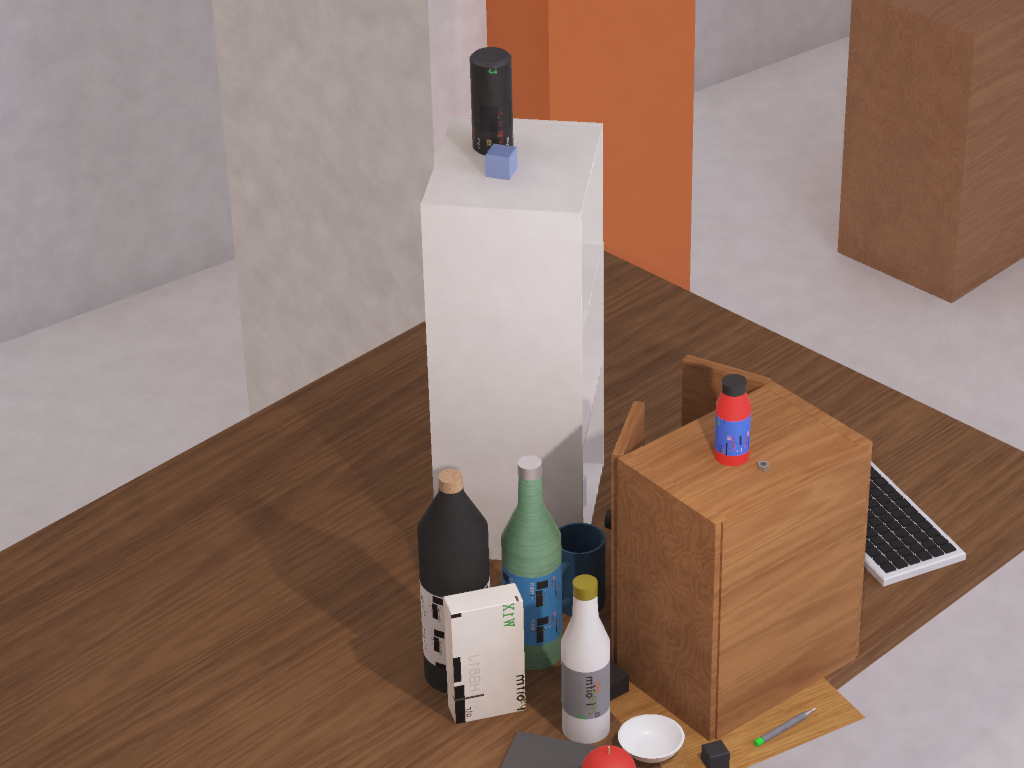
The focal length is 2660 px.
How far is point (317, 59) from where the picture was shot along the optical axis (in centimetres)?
467.8

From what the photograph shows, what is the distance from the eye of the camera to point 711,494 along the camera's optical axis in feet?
10.390

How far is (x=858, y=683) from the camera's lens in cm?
477.3

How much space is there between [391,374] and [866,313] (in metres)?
2.037

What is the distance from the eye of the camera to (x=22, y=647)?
3485 millimetres

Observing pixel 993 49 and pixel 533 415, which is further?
pixel 993 49

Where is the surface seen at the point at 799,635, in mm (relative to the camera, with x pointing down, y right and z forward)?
(314, 359, 3324)

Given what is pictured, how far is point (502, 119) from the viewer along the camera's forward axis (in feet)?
11.137

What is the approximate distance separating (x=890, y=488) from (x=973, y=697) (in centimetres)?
114.3

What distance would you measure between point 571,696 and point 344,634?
372 millimetres

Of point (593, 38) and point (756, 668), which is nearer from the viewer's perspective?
point (756, 668)

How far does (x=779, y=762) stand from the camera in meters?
4.603

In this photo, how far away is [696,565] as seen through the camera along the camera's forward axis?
318.1 centimetres

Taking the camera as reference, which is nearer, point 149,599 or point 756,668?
point 756,668

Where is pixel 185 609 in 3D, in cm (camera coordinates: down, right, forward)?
(30.0, -43.5, 354.4)

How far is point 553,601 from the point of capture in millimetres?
3378

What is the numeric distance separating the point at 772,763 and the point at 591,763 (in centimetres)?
146.5
